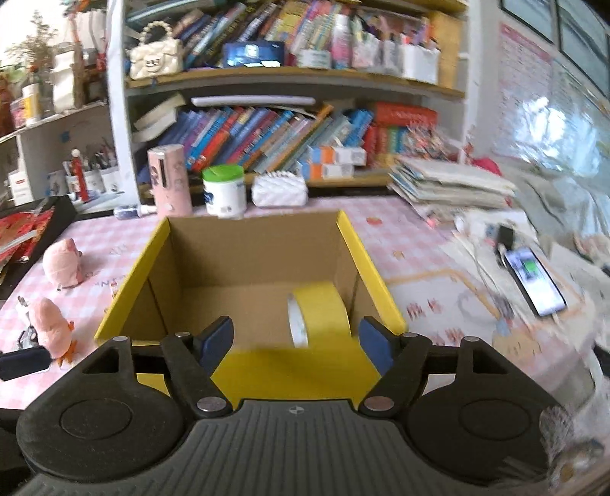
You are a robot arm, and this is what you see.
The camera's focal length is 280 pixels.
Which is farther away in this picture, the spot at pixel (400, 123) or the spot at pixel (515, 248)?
Farther: the spot at pixel (400, 123)
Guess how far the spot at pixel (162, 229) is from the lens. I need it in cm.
34.4 cm from the camera.
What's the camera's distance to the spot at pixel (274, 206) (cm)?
67.9 cm.
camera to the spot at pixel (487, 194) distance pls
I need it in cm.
Approximately 56.8 cm.
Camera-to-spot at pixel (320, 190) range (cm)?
78.0 cm from the camera.
